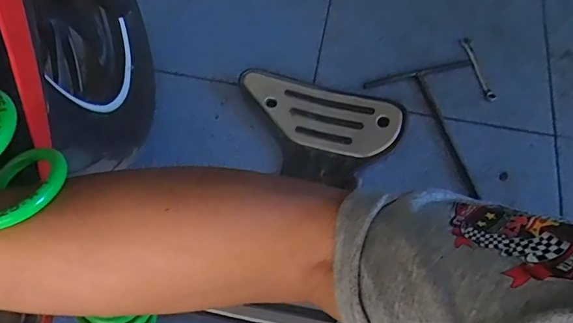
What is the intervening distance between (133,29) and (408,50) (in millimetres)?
531

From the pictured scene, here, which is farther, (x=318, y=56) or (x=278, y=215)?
(x=318, y=56)

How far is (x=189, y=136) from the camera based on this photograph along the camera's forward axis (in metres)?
0.74

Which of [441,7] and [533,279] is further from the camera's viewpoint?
[441,7]

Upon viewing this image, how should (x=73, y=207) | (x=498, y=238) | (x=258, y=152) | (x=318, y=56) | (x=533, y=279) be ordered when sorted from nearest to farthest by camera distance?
(x=533, y=279)
(x=498, y=238)
(x=73, y=207)
(x=258, y=152)
(x=318, y=56)

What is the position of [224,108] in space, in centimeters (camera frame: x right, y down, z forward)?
(-10.4, -8.9, 75.0)

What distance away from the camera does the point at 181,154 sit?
725mm

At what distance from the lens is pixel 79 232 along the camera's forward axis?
0.21m

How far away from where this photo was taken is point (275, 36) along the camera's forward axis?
867 millimetres

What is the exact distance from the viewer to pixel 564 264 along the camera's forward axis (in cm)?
16.5

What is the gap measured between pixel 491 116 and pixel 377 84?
0.19 meters

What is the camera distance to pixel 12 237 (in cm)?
20.6

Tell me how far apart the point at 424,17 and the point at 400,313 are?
0.78m

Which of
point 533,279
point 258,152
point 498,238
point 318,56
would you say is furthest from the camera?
point 318,56

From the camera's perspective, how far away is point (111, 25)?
0.69 meters

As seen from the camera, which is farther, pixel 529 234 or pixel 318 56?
pixel 318 56

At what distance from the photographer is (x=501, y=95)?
29.81 inches

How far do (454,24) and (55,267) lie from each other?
805mm

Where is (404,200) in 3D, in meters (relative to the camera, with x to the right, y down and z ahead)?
(0.058, 0.019, 0.219)

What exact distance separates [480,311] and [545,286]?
0.080 feet

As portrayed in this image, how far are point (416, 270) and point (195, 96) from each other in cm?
64.1

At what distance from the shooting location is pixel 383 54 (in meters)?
0.93

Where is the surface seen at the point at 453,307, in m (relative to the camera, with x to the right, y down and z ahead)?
(0.063, 0.055, 0.168)
